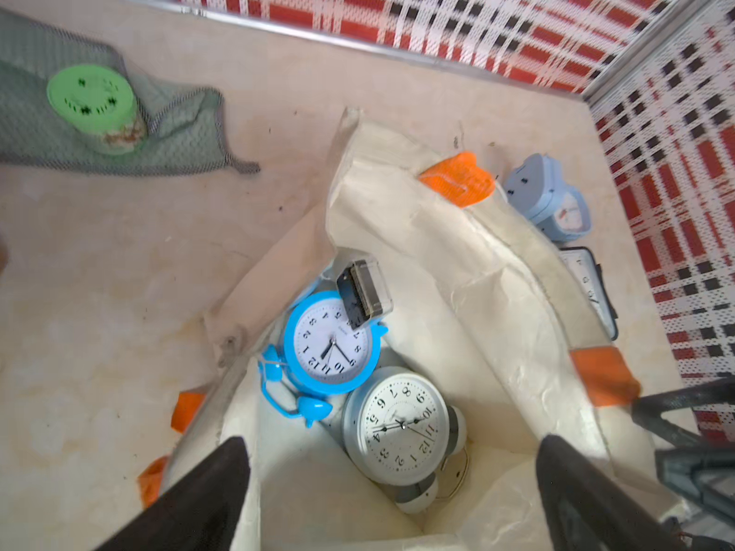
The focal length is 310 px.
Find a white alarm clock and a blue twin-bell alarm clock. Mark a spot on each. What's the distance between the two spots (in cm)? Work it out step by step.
White alarm clock: pixel (398, 426), depth ≈ 33.5 cm
Blue twin-bell alarm clock: pixel (331, 343), depth ≈ 34.6 cm
Gap in the image plane ≈ 10.9 cm
Depth gap = 34.6 - 33.5 = 1.1 cm
Straight-line distance = √(gap in the image plane² + depth gap²) = √(10.9² + 1.1²) = 11.0 cm
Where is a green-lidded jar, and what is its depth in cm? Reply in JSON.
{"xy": [94, 96], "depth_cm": 31.8}
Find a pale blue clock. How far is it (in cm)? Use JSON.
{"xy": [550, 198], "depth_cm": 45.6}
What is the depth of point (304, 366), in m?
0.329
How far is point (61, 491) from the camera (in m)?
0.268
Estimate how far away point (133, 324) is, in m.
0.318
